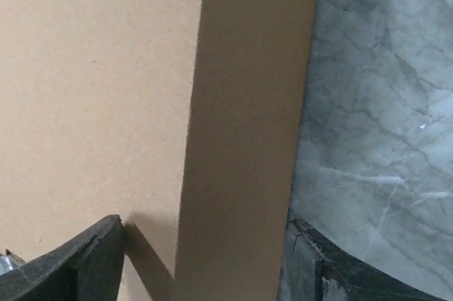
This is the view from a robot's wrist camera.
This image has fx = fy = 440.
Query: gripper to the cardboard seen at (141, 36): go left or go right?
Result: Left
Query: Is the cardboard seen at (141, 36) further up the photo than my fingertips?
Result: Yes
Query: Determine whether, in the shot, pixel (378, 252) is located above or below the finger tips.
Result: Below
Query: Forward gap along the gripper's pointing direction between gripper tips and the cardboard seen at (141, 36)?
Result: 40mm
